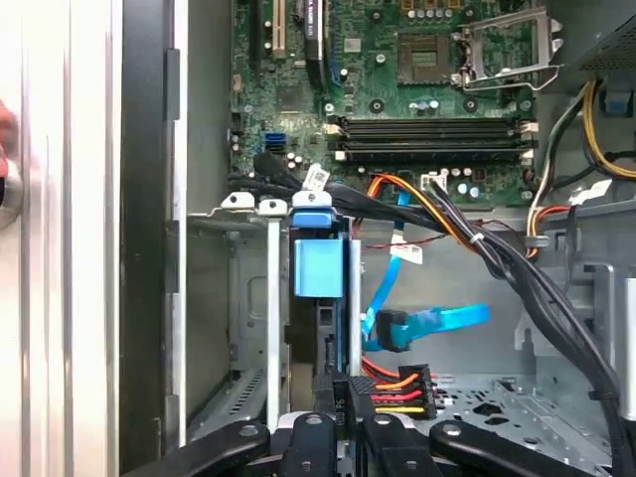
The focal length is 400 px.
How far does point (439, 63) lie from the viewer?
0.32 metres

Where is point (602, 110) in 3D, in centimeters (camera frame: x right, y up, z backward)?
(23.3, 10.7, -31.6)

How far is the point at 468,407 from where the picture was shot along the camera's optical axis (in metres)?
0.28

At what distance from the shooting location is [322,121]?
320 millimetres

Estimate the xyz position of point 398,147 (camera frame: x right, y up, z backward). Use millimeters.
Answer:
(65, 74, -306)

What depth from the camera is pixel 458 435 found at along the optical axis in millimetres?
105

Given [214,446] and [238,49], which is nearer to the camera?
[214,446]

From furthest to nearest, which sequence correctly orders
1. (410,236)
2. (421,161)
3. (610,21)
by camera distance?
(410,236) > (421,161) > (610,21)

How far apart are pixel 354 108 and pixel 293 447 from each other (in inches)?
10.90

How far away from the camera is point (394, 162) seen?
0.31 m

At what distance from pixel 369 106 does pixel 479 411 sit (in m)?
0.24

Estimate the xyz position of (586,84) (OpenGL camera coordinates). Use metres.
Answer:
(0.206, 0.120, -0.296)

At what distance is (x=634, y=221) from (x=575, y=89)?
168mm

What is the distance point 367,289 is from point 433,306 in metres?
0.06

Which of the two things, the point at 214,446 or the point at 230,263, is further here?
the point at 230,263

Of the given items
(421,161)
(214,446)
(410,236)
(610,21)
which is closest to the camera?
(214,446)

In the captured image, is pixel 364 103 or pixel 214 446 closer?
pixel 214 446

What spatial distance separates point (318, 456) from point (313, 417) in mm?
22

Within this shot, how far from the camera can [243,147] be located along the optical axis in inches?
12.67

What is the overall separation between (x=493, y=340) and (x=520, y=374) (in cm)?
3.4

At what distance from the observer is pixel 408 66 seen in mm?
318

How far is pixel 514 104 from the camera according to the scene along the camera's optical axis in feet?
1.02

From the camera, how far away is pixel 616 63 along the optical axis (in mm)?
267
